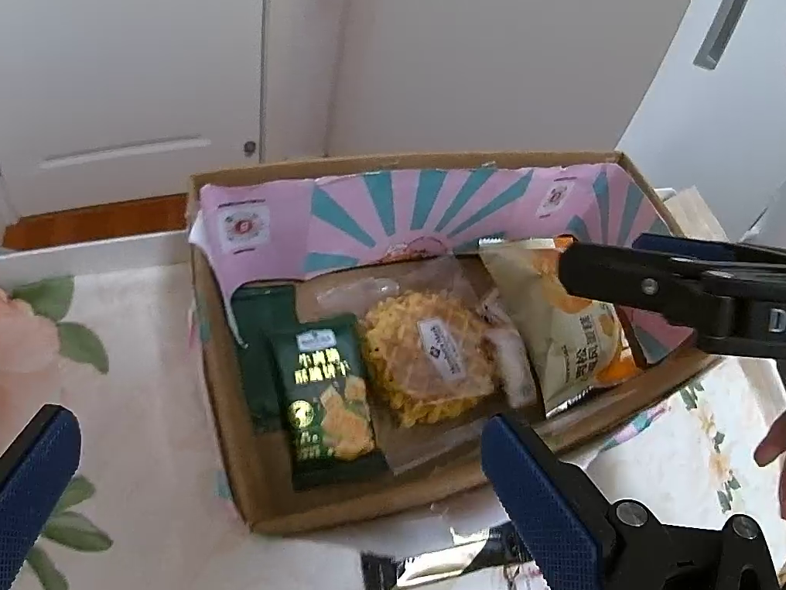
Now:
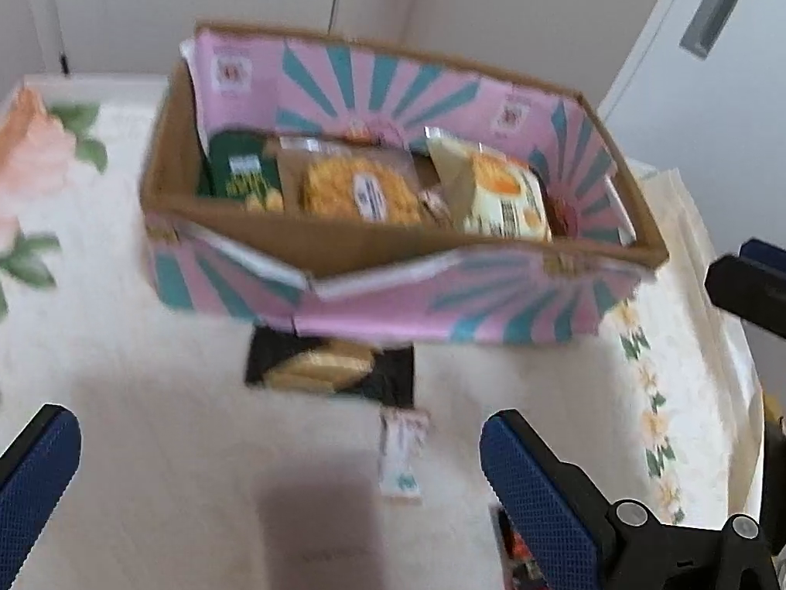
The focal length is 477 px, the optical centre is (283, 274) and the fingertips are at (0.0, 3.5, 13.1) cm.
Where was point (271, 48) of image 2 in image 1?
[292, 189]
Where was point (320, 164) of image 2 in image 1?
[374, 317]
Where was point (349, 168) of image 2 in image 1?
[406, 312]
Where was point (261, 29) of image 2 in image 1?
[274, 169]
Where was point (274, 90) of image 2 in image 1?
[301, 236]
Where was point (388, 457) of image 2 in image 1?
out of view
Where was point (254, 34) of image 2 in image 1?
[268, 176]
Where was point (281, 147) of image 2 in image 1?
[317, 298]
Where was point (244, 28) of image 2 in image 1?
[252, 172]
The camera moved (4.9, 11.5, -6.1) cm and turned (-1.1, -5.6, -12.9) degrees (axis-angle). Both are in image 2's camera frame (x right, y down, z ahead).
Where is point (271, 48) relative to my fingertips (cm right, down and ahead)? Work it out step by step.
In image 1: (292, 189)
Lens distortion: too large to triangulate
Depth by eye ≈ 30.9 cm
Right of the camera ≈ -0.8 cm
Down from the camera ≈ -15.9 cm
Offset = (right, down, depth) − fingertips = (-0.8, -15.9, 30.9) − (0.0, 3.5, 13.1) = (-0.8, -19.4, 17.8) cm
Would closing now pinch that exact spot? no
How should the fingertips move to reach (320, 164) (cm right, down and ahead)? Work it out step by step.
In image 1: (374, 317)
Lens distortion: small
Corrected for the turn = (374, 317) rotated by (1.1, 5.6, 12.9) degrees = (412, 334)
Parallax in y = 334 − 164 = 170 px
Pixels from centre = 334 − 274 = 60 px
Depth = (focal length × move down − pixels from centre × move ahead) / parallax = (477 × 11.5 − 60 × (-6.1)) / 170 = (5485.5 − (-366)) / 170 = 5851.5 / 170 = 34.4 cm
Right of the camera ≈ 2.8 cm
Down from the camera ≈ -8.1 cm
Offset = (right, down, depth) − fingertips = (2.8, -8.1, 34.4) − (0.0, 3.5, 13.1) = (2.8, -11.6, 21.3) cm
Would closing now pinch that exact spot? no
